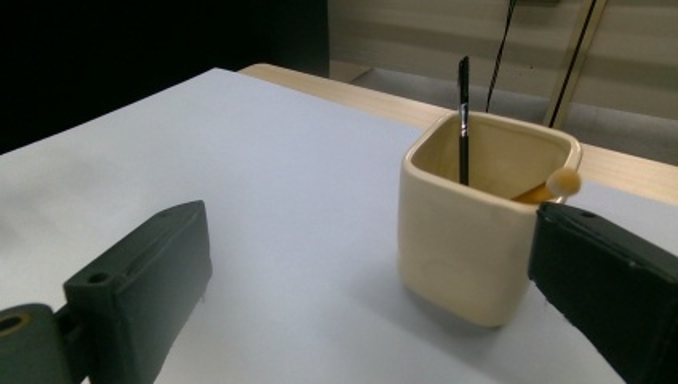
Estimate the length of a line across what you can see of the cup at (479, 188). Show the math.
Physical size ≈ 12.9 cm
Edges: (432, 302), (508, 119)
Size in the image = √((508 - 432)² + (302 - 119)²) = 198 px
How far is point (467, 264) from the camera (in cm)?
19.4
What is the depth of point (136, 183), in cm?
39.3
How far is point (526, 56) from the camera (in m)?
1.293
